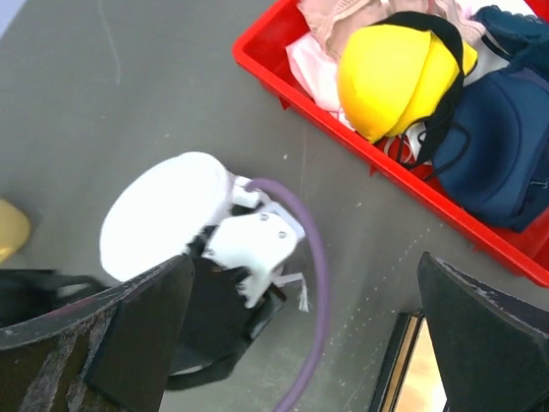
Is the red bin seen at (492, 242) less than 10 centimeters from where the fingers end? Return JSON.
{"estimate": false}

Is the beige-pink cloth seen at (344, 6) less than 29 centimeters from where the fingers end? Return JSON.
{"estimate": false}

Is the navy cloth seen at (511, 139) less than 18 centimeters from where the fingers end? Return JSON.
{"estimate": false}

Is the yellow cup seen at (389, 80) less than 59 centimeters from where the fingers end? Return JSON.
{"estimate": true}

